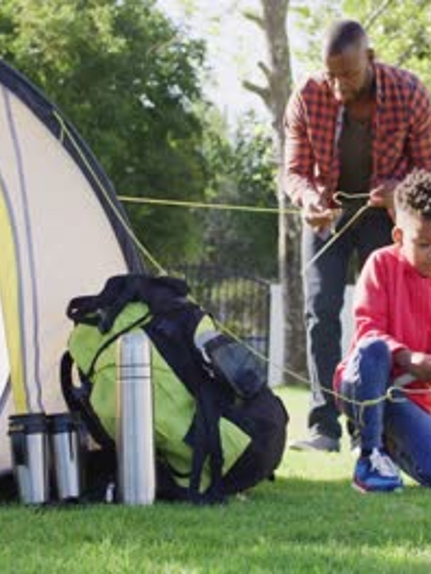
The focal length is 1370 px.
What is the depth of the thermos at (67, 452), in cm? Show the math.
Opposite edges: (62, 412), (70, 501)
Physical span parallel to the image plane ≈ 23.3 cm
Span in pixels = sqrt((70 - 62)^2 + (501 - 412)^2) = 89 px
Distance = focal length * physical span / span in pixels = 1370 * 23.3 / 89 = 358.7 cm
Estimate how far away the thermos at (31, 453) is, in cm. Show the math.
Opposite edges: (27, 413), (33, 504)
Physical span parallel to the image plane ≈ 23.8 cm
Span in pixels = sqrt((33 - 27)^2 + (504 - 413)^2) = 91 px
Distance = focal length * physical span / span in pixels = 1370 * 23.8 / 91 = 358.3 cm
